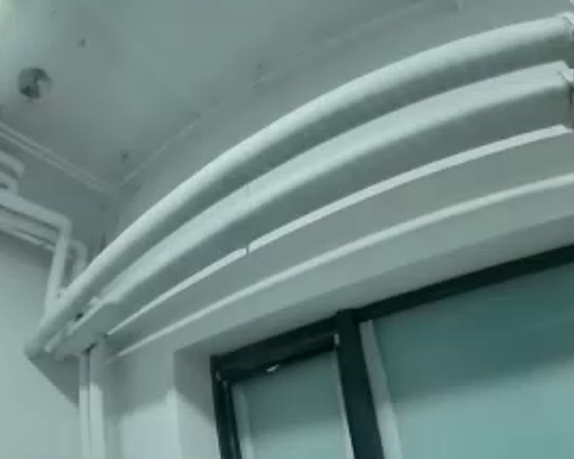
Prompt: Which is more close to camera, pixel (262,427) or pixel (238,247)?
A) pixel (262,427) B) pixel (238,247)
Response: B)

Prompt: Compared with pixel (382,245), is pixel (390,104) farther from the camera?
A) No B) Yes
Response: A)

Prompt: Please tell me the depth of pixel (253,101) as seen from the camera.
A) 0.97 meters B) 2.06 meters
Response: B)

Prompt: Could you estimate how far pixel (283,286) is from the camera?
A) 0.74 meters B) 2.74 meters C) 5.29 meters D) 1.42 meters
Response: D)

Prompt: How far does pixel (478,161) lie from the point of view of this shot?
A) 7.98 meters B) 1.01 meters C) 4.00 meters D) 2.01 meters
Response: B)

